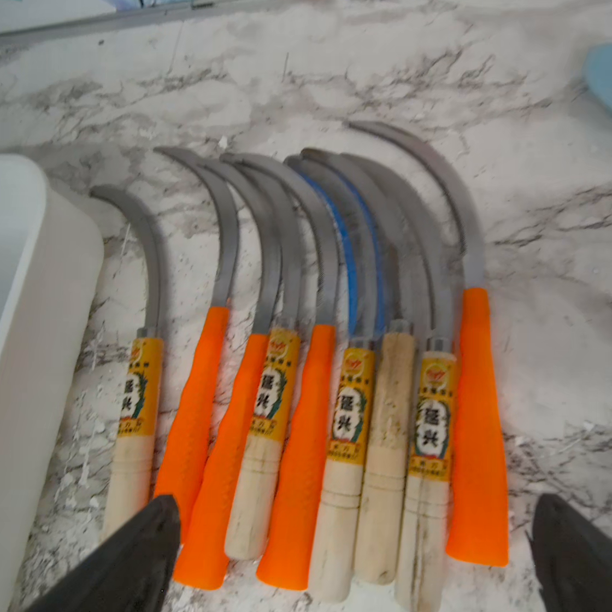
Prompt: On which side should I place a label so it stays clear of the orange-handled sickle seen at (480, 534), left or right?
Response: left

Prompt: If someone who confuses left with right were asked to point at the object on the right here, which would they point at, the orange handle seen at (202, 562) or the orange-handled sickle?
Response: the orange handle

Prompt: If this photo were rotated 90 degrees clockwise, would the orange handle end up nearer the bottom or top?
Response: top

